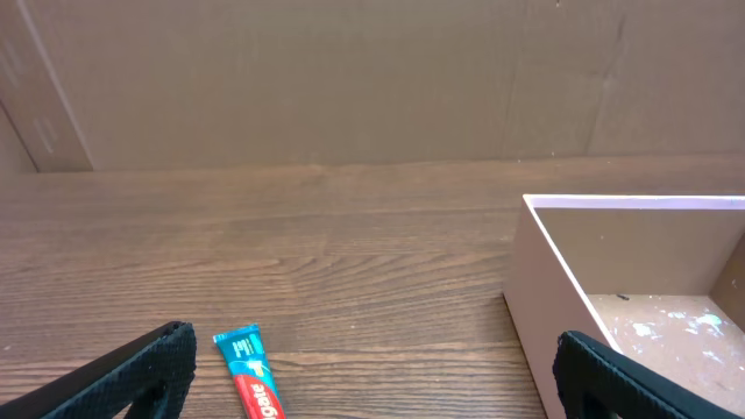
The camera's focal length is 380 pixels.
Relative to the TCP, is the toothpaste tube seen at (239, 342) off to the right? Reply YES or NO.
NO.
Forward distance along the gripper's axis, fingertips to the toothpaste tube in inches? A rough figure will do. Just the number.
6
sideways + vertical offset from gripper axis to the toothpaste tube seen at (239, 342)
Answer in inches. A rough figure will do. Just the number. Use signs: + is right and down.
(-4, 6)
